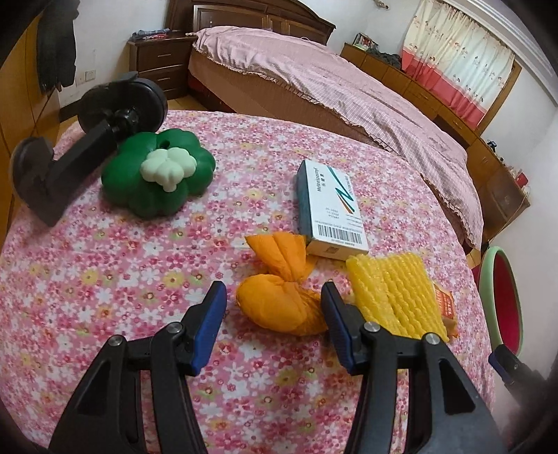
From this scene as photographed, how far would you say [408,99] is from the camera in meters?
2.05

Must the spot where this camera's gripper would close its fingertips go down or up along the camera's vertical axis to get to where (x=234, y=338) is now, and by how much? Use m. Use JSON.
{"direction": "down", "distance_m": 0.026}

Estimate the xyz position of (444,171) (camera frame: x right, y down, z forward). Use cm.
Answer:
(58.9, -20.6, 56.0)

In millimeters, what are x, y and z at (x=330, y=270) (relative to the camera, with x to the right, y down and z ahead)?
(39, 29, 151)

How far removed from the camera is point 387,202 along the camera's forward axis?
229 mm

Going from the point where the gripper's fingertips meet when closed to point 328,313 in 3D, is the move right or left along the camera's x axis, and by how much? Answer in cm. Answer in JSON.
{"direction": "right", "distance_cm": 2.6}

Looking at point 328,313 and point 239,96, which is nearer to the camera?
point 328,313

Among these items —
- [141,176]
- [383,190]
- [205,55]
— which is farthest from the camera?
[205,55]

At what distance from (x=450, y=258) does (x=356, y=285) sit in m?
0.21

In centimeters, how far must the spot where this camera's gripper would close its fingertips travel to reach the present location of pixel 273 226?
4.7

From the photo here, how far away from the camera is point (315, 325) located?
107 millimetres

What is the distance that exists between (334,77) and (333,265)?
1.26 metres

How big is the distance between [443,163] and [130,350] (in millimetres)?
915

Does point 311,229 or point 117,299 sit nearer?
point 117,299

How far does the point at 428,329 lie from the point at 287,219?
0.13 meters

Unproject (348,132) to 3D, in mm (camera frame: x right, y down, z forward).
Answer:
(256, -348, 674)

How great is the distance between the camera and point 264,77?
78.8 cm

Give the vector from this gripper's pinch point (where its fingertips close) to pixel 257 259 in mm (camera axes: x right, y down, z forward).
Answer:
(-12, -16, 10)

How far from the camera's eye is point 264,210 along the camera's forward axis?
16.6 cm

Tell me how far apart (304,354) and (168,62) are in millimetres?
1667

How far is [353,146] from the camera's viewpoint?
28.4 centimetres

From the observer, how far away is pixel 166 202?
129 mm

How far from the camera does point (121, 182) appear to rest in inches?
4.66

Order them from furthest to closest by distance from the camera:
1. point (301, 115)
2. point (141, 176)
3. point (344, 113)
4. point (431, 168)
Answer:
point (301, 115) > point (344, 113) > point (431, 168) > point (141, 176)

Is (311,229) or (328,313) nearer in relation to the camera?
(328,313)

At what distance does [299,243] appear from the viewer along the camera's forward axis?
0.441ft

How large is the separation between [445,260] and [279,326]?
0.23 metres
